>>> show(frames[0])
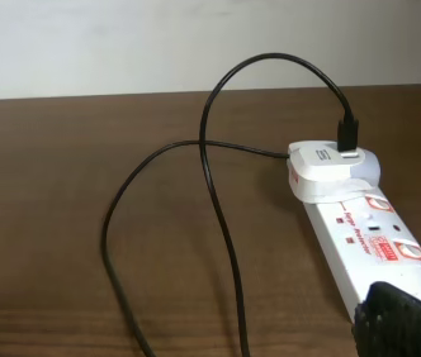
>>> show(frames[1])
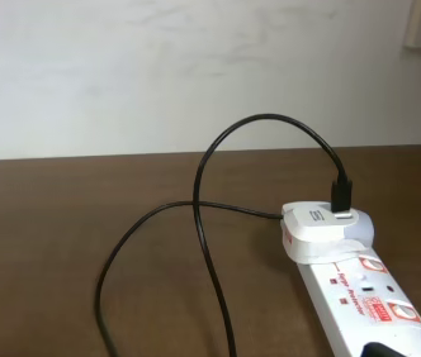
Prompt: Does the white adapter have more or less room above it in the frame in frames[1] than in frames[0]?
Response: more

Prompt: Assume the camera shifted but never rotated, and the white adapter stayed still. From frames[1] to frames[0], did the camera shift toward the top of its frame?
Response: no

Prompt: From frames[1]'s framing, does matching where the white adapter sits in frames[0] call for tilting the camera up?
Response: no

